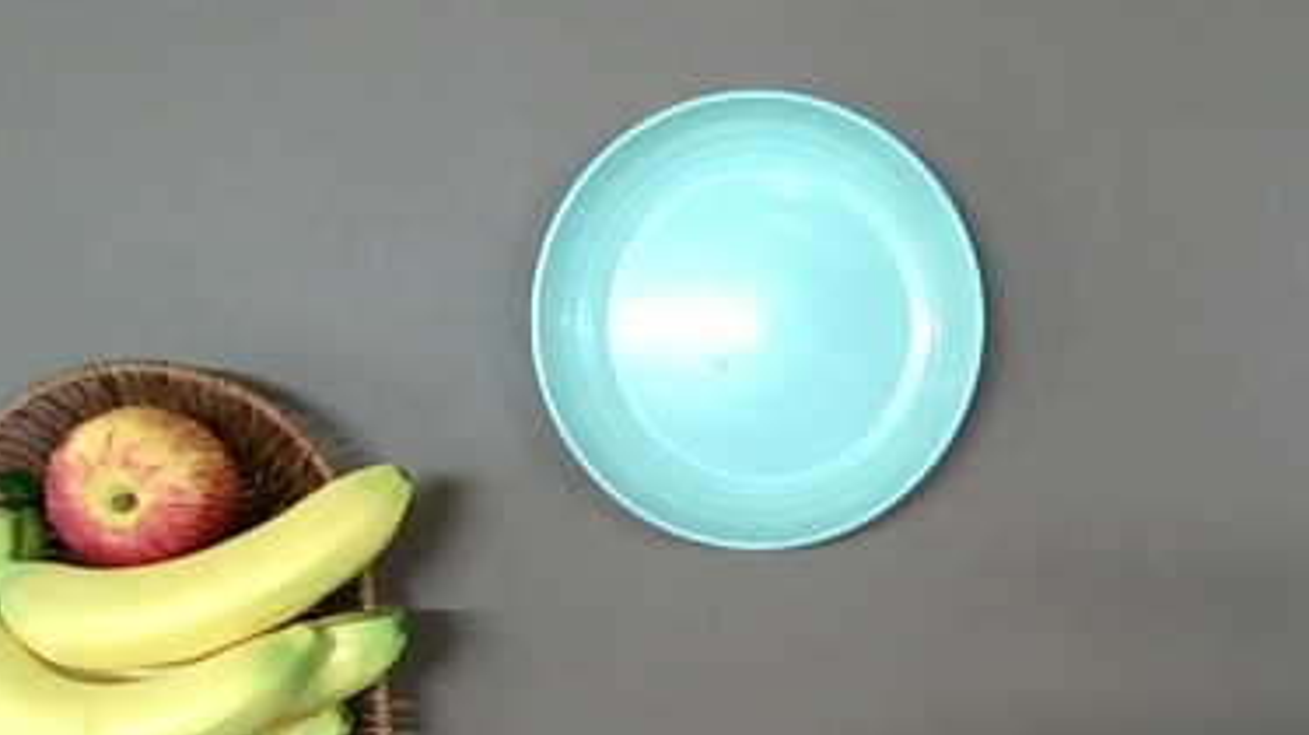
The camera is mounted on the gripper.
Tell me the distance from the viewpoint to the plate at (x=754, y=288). 61.0 cm
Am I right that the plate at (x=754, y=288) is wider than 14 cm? yes
